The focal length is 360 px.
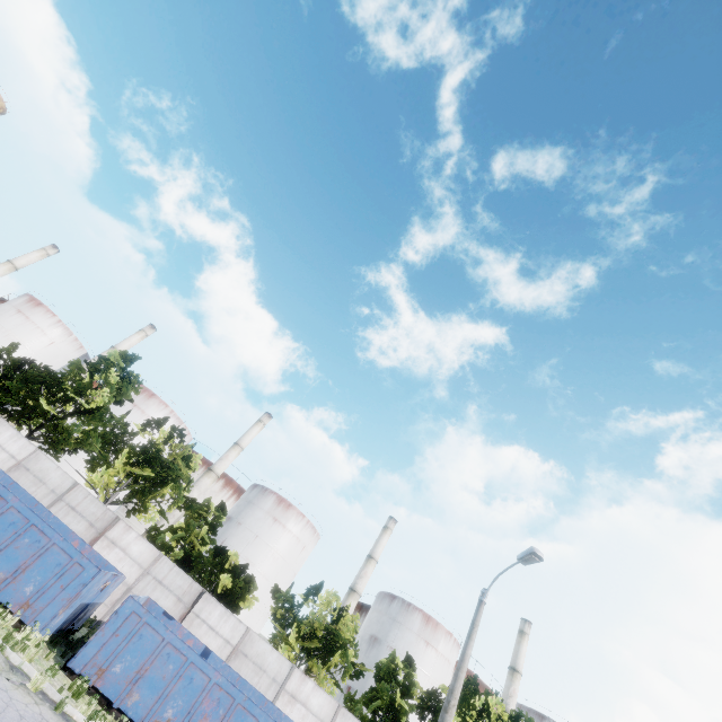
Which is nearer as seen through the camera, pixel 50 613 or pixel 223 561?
pixel 50 613

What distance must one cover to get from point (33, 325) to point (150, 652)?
5855cm

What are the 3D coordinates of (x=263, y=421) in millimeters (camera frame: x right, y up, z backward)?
(-14757, -9127, -54594)

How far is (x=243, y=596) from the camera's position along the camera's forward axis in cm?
2192

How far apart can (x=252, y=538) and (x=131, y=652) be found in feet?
125

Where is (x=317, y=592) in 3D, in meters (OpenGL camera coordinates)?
(-2.80, -14.92, -23.23)

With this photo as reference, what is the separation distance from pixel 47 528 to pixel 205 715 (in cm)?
798

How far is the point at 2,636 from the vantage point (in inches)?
371

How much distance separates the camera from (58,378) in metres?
22.6

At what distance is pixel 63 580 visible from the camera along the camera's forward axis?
11797 mm

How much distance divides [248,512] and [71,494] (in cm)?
3305

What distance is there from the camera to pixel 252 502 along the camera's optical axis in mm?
49938

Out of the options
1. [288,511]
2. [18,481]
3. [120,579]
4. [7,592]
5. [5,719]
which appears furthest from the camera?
[288,511]

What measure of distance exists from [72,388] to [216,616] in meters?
16.2

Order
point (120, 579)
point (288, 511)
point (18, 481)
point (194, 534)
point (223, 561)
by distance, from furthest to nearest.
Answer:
1. point (288, 511)
2. point (194, 534)
3. point (223, 561)
4. point (18, 481)
5. point (120, 579)

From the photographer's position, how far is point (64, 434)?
22797mm

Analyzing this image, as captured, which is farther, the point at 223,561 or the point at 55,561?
the point at 223,561

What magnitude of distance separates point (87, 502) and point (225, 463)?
3207 centimetres

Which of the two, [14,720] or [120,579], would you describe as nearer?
[14,720]

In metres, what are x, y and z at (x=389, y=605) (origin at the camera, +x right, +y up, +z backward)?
(4.00, -33.95, -50.19)

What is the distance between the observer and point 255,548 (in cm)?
4569

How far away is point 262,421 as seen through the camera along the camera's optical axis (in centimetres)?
5450

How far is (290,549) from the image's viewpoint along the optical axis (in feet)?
157
